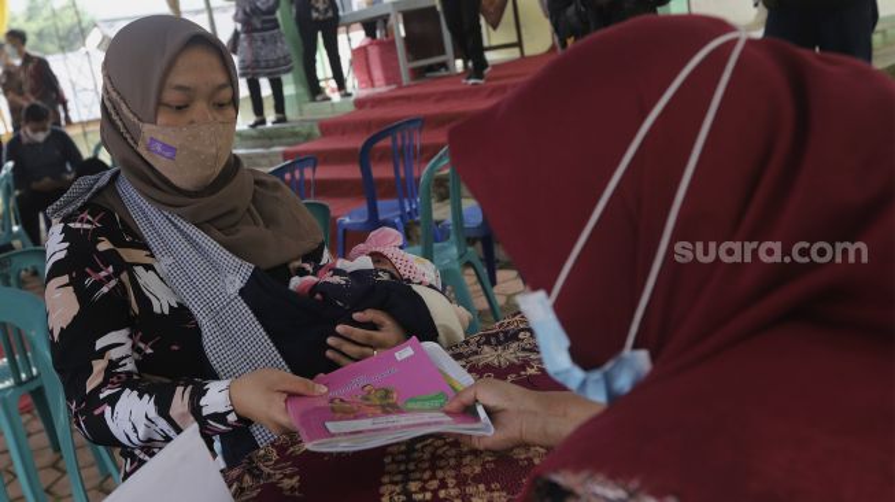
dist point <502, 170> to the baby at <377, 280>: 0.9 m
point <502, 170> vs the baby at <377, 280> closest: Point <502, 170>
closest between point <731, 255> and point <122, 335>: Point <731, 255>
